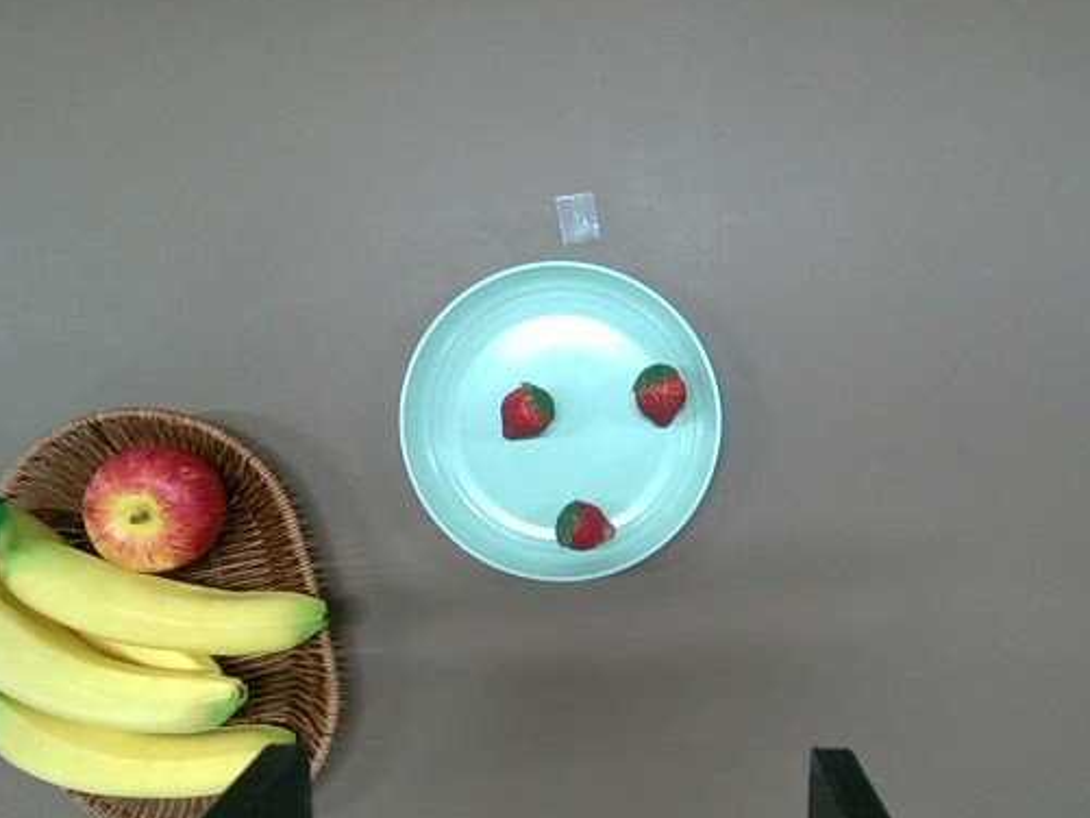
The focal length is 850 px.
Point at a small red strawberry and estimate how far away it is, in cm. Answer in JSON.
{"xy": [660, 392], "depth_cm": 50.4}
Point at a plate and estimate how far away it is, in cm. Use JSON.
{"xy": [573, 329], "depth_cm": 53.2}
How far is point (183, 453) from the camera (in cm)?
50.2
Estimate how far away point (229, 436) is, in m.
0.545
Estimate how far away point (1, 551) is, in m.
0.454
